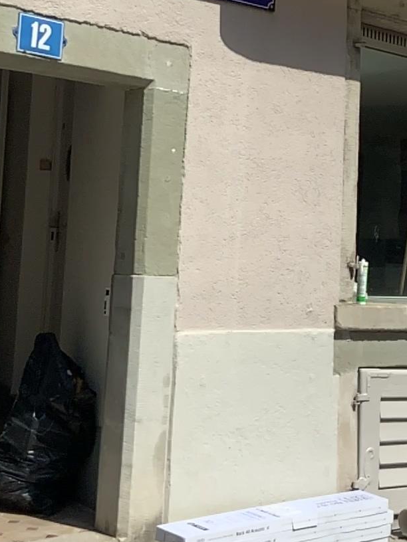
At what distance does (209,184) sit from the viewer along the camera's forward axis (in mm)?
4819

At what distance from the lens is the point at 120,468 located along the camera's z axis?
15.6 feet

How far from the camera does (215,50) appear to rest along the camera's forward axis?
189 inches

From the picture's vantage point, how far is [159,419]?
4.70 metres

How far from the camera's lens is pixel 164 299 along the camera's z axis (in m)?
4.67
